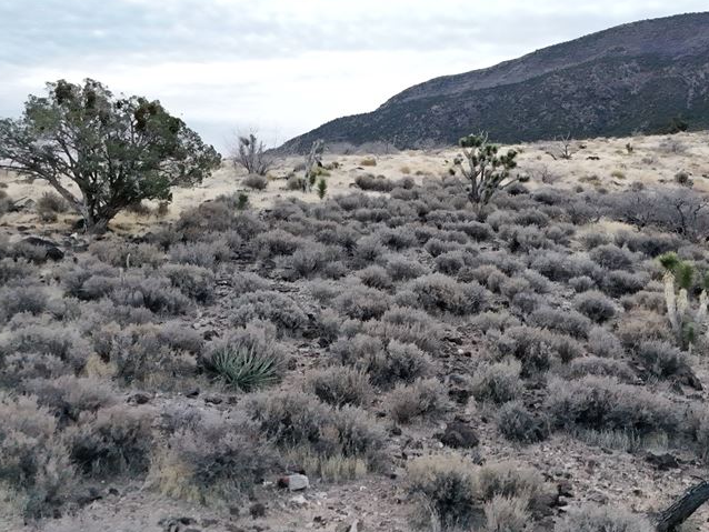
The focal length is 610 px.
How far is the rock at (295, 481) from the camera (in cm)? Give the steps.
Opposite edges: (277, 482), (309, 482)
Actual size: about 30.5 cm
Apparent size = 309 - 277 = 32 px
Depth = focal length * actual size / apparent size = 610 * 30.5 / 32 = 581.4 cm
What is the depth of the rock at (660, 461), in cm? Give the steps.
Opposite edges: (645, 461), (679, 462)
Actual size: about 38.1 cm
Apparent size = sqrt((679 - 645)^2 + (462 - 461)^2) = 34 px
Depth = focal length * actual size / apparent size = 610 * 38.1 / 34 = 683.6 cm
